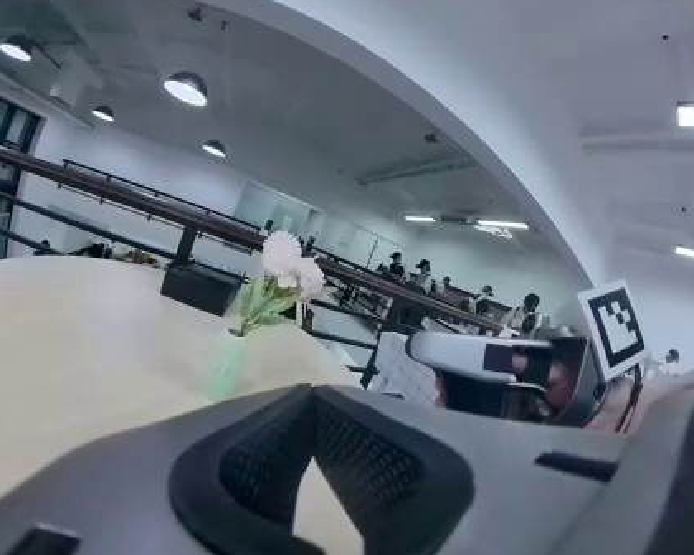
**Question:** Of pixel (128, 222) and pixel (283, 47), which lies nearer to the camera? Reply in plain English.
**Answer:** Out of pixel (128, 222) and pixel (283, 47), closest to the camera is pixel (283, 47).

**Question:** Where along the depth axis is pixel (109, 111), counting from the camera? A rough figure will do. Reply in plain English.
**Answer:** The depth of pixel (109, 111) is 2.9 m.

**Question:** Which one is less deep in the scene, pixel (385, 351) or pixel (465, 175)? Reply in plain English.
**Answer:** Between pixel (385, 351) and pixel (465, 175), the one closer to the camera is pixel (385, 351).

**Question:** What's the 3D distance pixel (128, 222) to pixel (465, 175)? A rough figure will do. Reply in plain English.
**Answer:** The direct distance between pixel (128, 222) and pixel (465, 175) works out to 6.8 m.

